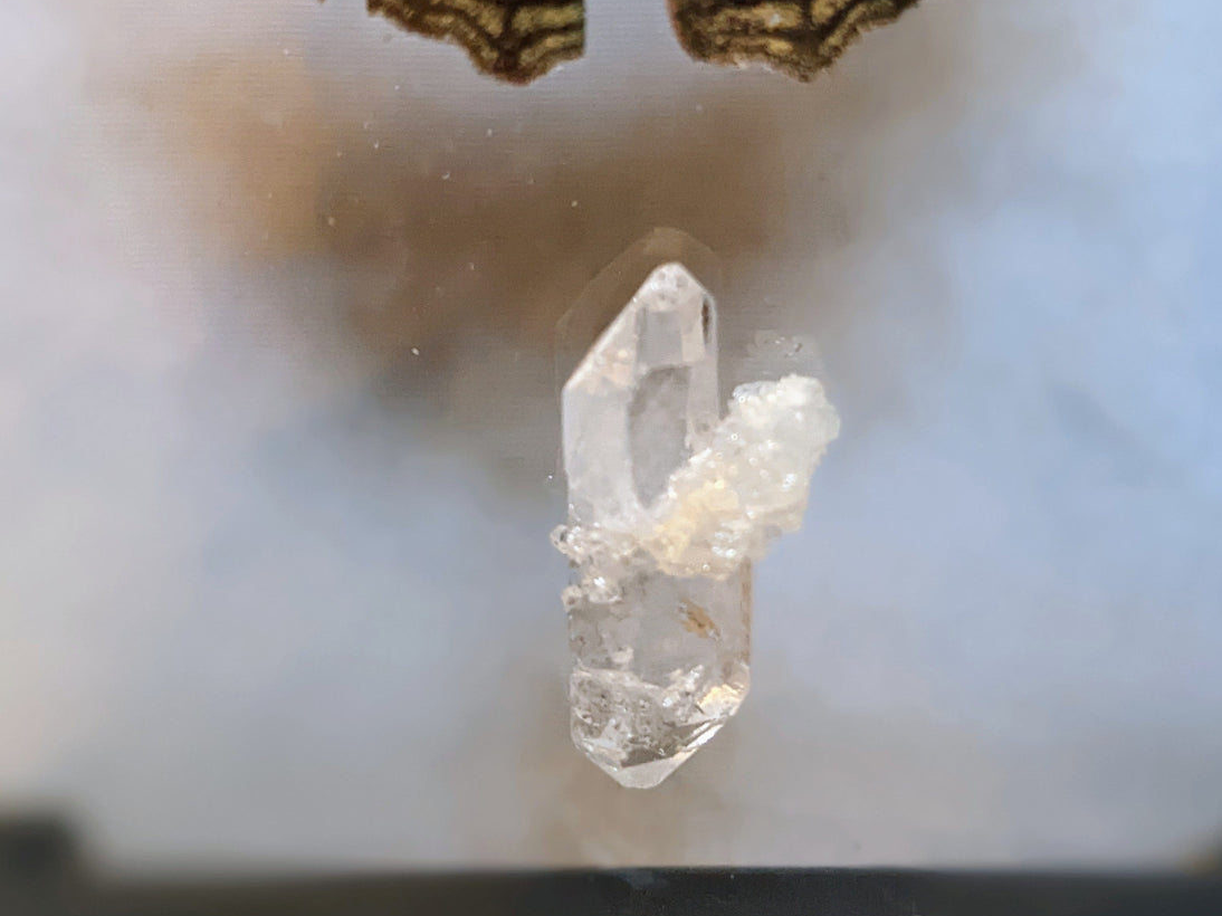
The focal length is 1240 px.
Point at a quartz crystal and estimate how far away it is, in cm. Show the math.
Position in the image: (671, 525)
Opposite edges: (642, 786), (695, 283)
Size in the image = √((695 - 642)² + (786 - 283)²) = 506 px
Actual size ≈ 2.1 cm
Depth = focal length · actual size / size in the image = 1240 · 2.1 / 506 = 5.1 cm
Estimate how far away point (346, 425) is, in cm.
5.4
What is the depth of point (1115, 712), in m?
0.05
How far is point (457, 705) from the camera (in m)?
0.05
